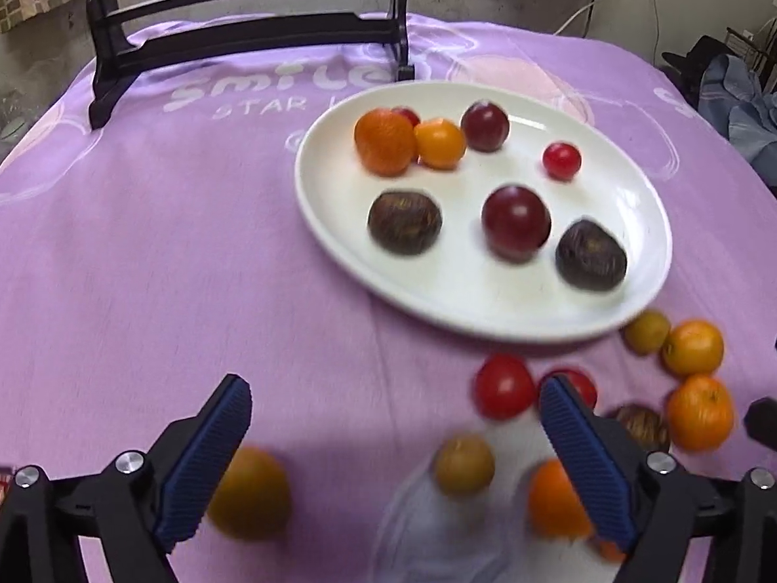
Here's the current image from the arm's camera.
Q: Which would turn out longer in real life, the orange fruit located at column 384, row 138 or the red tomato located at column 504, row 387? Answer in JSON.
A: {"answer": "orange fruit"}
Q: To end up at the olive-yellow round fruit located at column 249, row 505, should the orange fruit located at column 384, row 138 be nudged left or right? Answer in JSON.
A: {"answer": "left"}
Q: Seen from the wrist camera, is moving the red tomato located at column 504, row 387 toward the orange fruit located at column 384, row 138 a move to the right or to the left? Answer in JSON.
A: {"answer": "left"}
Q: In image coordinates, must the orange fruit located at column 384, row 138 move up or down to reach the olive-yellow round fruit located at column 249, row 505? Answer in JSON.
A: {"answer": "down"}
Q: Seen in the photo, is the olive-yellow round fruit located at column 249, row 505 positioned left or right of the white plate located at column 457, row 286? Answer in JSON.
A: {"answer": "left"}
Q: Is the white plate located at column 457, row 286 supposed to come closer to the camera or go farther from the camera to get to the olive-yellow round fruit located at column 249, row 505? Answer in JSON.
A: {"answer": "closer"}
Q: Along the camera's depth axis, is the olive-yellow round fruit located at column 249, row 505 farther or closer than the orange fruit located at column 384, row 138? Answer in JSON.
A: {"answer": "closer"}
